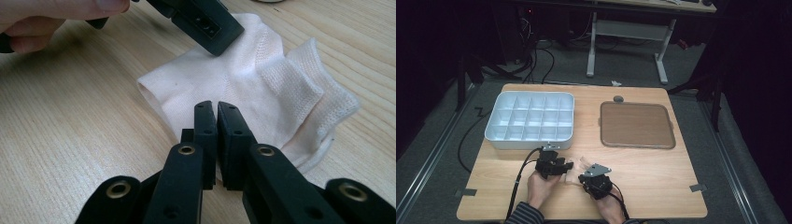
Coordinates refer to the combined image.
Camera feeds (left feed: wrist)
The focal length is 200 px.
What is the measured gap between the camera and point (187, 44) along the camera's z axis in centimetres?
15.5

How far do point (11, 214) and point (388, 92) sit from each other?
0.743 feet

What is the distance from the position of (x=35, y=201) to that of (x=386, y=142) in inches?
7.58

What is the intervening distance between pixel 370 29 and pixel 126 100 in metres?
0.19

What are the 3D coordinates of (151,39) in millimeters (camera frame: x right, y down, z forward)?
(-37, -57, 159)

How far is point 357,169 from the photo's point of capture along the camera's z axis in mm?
107

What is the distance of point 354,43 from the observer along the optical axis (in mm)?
152

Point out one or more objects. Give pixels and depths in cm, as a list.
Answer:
- pale sock [243, 81]: 10.7 cm

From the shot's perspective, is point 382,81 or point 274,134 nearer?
point 274,134

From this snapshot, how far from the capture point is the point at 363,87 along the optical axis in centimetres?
13.2

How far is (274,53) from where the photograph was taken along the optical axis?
0.380ft

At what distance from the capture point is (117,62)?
14.8 centimetres

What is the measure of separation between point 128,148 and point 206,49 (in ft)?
0.24

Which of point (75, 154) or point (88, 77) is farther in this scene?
point (88, 77)

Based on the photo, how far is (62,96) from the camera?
0.14 m

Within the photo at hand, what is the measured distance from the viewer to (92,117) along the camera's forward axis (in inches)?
4.98

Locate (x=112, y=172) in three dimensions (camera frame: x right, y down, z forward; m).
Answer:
(-0.046, 0.033, 0.110)

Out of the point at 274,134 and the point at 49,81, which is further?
the point at 49,81
